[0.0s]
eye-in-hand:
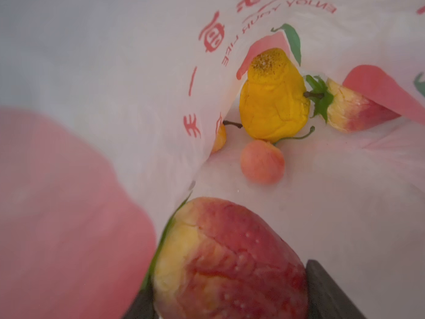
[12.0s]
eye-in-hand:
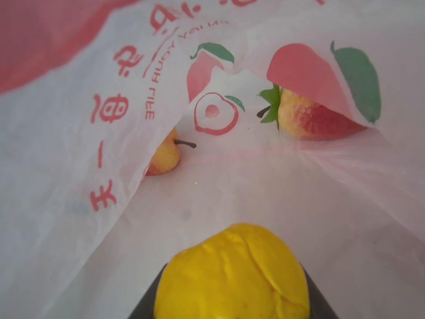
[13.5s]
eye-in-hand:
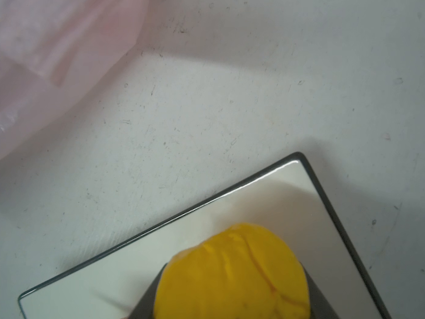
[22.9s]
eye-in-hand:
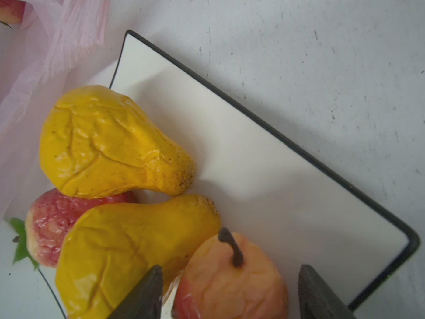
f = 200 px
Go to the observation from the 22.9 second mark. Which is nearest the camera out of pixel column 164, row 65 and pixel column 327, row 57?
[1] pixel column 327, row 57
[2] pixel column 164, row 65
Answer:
1
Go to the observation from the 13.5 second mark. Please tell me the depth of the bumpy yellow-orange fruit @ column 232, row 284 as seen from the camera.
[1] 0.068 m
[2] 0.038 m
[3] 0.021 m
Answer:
1
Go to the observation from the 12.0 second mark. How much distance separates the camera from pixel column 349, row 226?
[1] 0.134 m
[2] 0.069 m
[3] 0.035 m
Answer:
1
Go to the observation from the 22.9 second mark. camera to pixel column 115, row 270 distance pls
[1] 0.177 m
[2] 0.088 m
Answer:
2
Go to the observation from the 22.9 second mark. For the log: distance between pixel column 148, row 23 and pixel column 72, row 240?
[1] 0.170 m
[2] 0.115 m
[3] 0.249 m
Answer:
1
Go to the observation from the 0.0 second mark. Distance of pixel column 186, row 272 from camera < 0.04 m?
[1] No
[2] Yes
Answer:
1
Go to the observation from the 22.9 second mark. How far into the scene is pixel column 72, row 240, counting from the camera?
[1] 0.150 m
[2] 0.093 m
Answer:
2
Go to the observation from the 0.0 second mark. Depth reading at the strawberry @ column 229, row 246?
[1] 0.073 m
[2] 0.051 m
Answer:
1
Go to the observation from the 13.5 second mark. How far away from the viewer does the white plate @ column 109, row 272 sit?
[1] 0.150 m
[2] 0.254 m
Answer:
1
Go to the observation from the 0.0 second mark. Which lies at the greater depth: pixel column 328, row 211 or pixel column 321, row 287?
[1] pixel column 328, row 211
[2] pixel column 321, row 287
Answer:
1
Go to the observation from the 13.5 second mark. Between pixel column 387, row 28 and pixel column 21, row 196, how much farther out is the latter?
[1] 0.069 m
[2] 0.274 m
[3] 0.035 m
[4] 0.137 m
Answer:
1
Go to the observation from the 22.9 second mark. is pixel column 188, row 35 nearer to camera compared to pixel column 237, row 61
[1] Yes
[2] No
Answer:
2
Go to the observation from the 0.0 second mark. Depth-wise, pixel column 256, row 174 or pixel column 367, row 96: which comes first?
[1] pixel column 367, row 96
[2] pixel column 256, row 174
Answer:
1
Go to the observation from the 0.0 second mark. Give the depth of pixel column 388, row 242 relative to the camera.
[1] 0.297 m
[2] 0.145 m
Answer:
2
